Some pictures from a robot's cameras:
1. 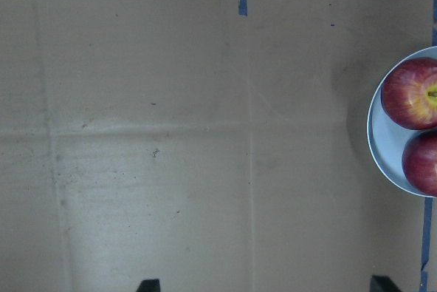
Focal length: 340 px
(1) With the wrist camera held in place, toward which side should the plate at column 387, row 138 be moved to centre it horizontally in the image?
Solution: left
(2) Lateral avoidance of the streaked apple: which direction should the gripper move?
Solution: left
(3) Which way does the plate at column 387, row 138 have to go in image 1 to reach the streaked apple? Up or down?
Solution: up
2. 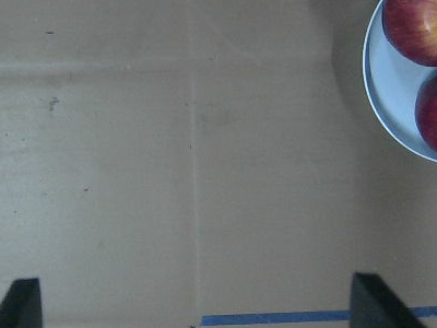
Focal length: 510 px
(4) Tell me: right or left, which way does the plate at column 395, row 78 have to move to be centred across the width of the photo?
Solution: left
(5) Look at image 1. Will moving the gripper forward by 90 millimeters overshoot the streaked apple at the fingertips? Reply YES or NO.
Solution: NO
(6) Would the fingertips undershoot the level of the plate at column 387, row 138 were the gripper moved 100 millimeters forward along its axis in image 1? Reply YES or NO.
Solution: YES
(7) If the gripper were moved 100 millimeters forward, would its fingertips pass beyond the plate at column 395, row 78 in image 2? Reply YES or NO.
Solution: NO
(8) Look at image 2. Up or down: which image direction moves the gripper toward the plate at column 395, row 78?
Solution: up
